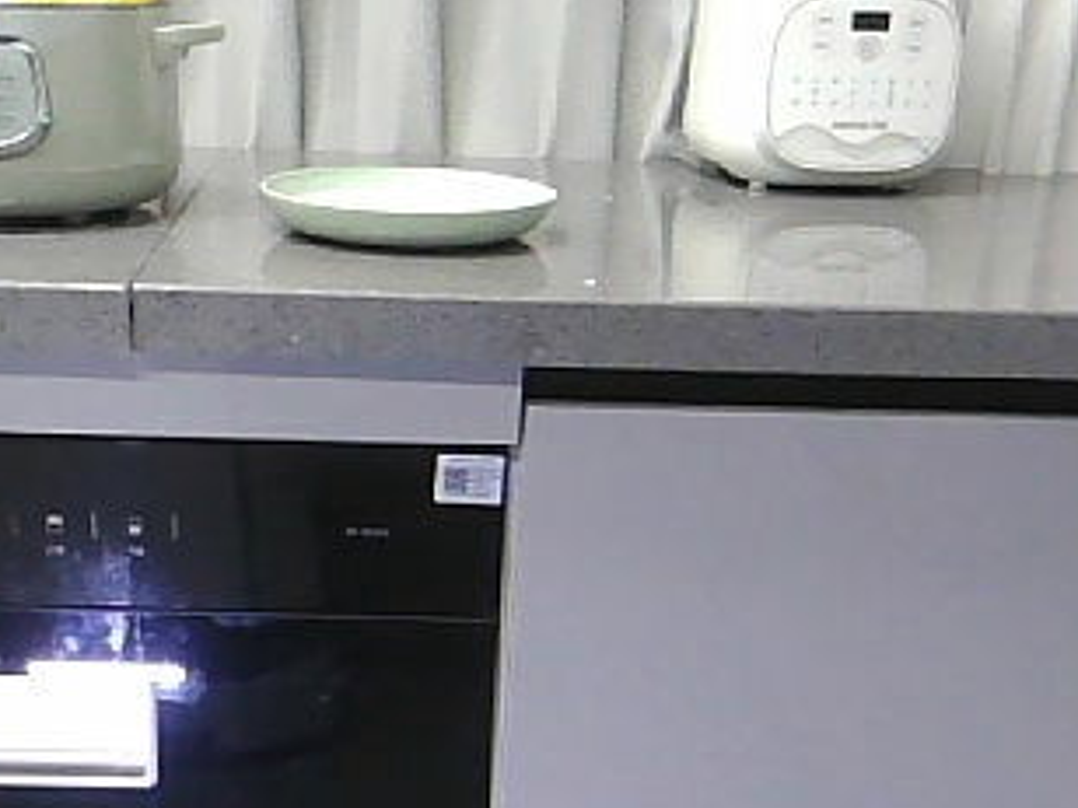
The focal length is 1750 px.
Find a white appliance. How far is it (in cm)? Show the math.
Position in the image: (824, 57)
Opposite edges: (698, 20), (960, 20)
Size in the image = 960 - 698 = 262 px
True size ≈ 20.1 cm
Depth = focal length · true size / size in the image = 1750 · 20.1 / 262 = 134.3 cm
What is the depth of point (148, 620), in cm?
106.0
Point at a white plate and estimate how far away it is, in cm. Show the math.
Position in the image: (358, 222)
Opposite edges: (274, 208), (547, 208)
Size in the image = 547 - 274 = 273 px
True size ≈ 17.2 cm
Depth = focal length · true size / size in the image = 1750 · 17.2 / 273 = 110.3 cm
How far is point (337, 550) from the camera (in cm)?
104.5
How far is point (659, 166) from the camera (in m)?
1.511
